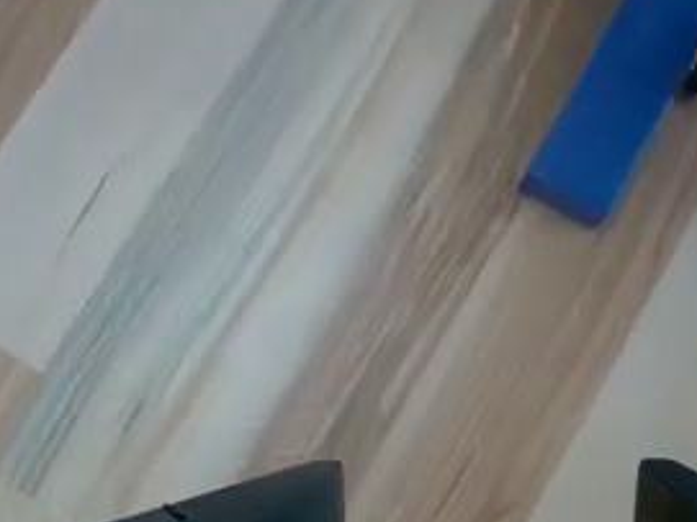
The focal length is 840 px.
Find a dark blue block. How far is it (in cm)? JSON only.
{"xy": [579, 171], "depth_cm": 22.7}
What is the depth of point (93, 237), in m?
0.23
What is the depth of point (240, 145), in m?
0.23
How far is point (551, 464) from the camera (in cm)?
22.5
